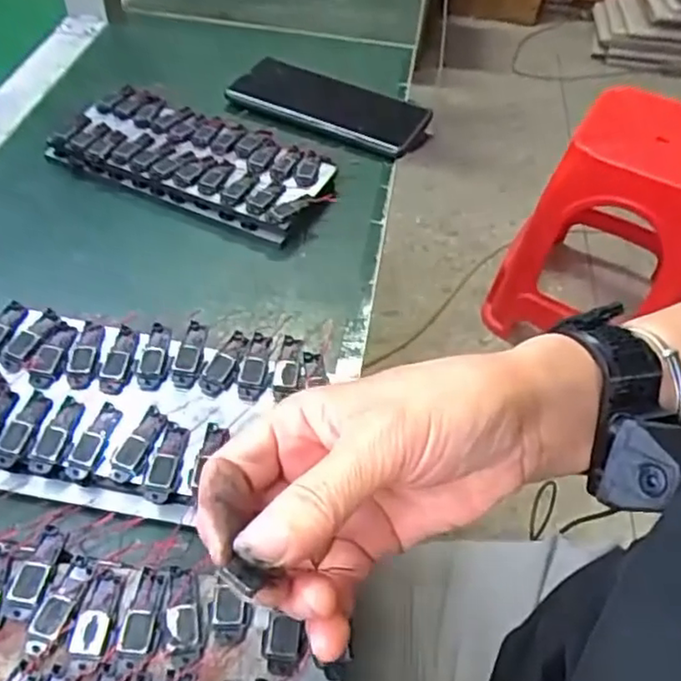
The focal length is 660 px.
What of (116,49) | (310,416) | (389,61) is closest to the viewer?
(310,416)

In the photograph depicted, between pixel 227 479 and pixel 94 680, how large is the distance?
100mm

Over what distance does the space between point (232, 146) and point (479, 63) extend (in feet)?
5.70

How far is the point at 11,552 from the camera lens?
284mm

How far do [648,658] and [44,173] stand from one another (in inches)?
18.99

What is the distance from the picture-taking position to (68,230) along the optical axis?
49.2 centimetres

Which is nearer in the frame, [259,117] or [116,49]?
[259,117]

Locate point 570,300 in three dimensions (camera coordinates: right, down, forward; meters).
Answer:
(0.518, -0.091, 1.492)

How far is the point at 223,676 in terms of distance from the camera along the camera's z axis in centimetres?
25.7

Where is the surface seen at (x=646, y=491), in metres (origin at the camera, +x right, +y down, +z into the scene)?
(0.109, 0.054, 0.236)

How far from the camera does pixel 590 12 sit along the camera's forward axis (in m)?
2.25

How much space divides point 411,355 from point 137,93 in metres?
0.89

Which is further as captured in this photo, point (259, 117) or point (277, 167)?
point (259, 117)

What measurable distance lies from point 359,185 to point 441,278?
969mm

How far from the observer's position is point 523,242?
1200 millimetres

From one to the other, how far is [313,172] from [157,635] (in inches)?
12.67

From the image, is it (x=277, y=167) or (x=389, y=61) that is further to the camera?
(x=389, y=61)

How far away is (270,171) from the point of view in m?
0.47

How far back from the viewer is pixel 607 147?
3.608ft

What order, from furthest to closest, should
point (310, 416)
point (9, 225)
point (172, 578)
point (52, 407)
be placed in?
point (9, 225)
point (52, 407)
point (172, 578)
point (310, 416)

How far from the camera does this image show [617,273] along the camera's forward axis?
144.7cm

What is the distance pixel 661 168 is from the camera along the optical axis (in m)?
1.12

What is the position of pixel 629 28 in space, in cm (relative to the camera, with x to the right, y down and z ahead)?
(88.8, -95.7, 203.4)
